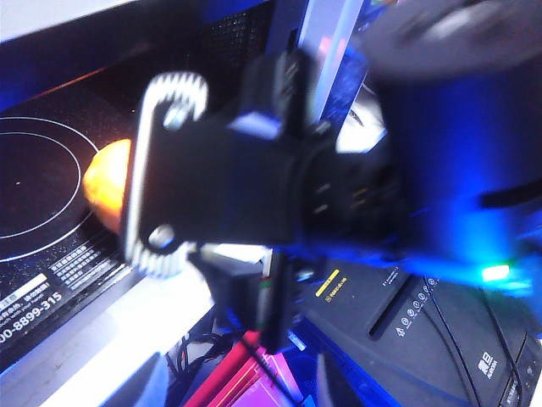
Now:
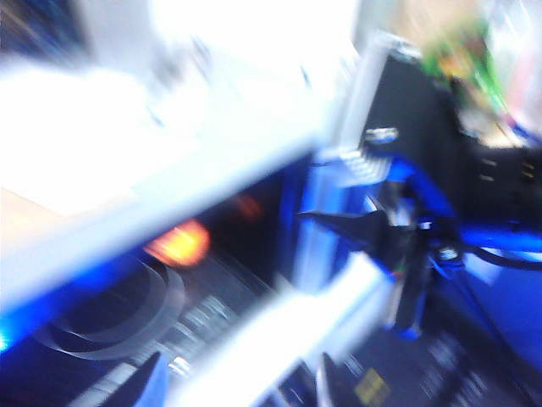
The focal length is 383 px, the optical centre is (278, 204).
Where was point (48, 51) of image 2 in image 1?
out of view
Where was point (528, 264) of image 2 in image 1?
moved
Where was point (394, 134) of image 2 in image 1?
moved
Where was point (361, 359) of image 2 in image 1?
hidden
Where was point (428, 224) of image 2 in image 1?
moved
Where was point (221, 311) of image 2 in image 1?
hidden
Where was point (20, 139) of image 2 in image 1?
out of view
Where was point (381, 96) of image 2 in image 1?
moved
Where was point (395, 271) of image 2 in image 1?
moved
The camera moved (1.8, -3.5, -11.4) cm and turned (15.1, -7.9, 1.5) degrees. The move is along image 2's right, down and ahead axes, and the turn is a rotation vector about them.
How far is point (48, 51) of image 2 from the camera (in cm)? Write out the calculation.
Match in image 1: out of view, so can't triangulate
Estimated depth ≈ 55.0 cm
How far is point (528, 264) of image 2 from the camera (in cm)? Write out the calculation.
Match in image 1: it moved, so can't triangulate
Estimated depth ≈ 23.5 cm
